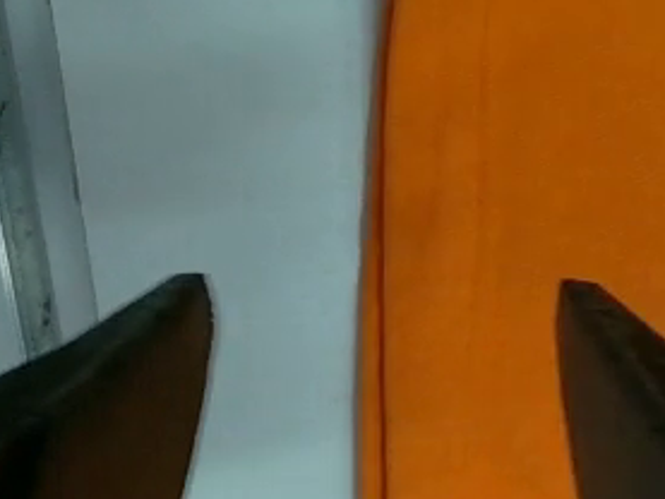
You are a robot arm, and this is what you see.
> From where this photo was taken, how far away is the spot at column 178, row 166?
8in
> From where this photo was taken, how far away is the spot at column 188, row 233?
8in
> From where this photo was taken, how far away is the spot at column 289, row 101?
8in
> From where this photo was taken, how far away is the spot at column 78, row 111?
8in
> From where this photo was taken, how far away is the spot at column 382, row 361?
9in
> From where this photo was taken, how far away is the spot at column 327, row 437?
9in
